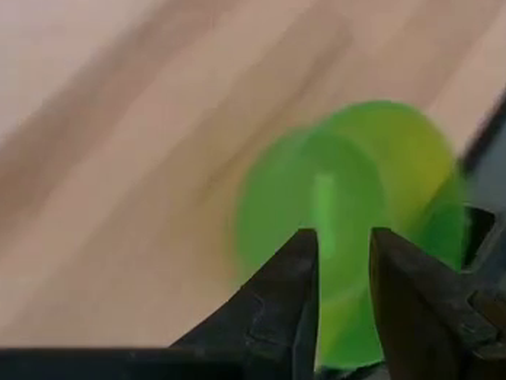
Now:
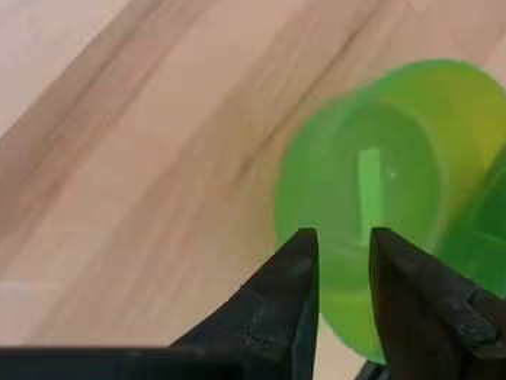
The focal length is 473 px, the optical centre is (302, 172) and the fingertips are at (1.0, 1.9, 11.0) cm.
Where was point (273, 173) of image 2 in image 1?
[236, 191]
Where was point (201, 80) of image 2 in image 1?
[178, 106]
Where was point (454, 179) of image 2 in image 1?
[399, 207]
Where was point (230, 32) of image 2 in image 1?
[206, 66]
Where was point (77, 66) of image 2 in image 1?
[71, 88]
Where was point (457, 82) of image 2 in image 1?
[402, 121]
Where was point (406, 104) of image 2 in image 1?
[357, 137]
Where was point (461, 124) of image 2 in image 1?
[404, 158]
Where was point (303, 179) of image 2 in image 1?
[262, 198]
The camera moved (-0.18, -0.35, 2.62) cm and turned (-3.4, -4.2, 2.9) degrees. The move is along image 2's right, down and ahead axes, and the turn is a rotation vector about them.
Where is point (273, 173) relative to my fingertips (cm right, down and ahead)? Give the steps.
Match in image 1: (236, 191)
Lens distortion: small
Corrected for the turn = (236, 191) rotated by (3.4, 4.2, -2.9) degrees = (271, 165)
Disparity in y = 165 − 173 = -8 px, too small to triangulate
Depth ≈ 19.6 cm
Right of the camera = (x − centre x) × depth / focal length = (273 − 302) × 19.6 / 473 = -1.2 cm
Down from the camera = (y − centre y) × depth / focal length = (173 − 172) × 19.6 / 473 = 0.0 cm
From the fingertips = (right, down, depth) − fingertips = (-1.2, 0.0, 19.6) − (1.0, 1.9, 11.0) = (-2.2, -1.9, 8.6) cm
Between the fingers? no
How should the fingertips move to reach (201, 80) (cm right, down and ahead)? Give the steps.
Match in image 1: (178, 106)
Lens distortion: small
Corrected for the turn = (178, 106) rotated by (3.4, 4.2, -2.9) degrees = (210, 84)
Disparity in x = 210 − 201 = 9 px, too small to triangulate
Depth ≈ 17.7 cm
Right of the camera = (x − centre x) × depth / focal length = (201 − 302) × 17.7 / 473 = -3.8 cm
Down from the camera = (y − centre y) × depth / focal length = (80 − 172) × 17.7 / 473 = -3.4 cm
From the fingertips = (right, down, depth) − fingertips = (-3.8, -3.4, 17.7) − (1.0, 1.9, 11.0) = (-4.8, -5.3, 6.7) cm
Between the fingers? no
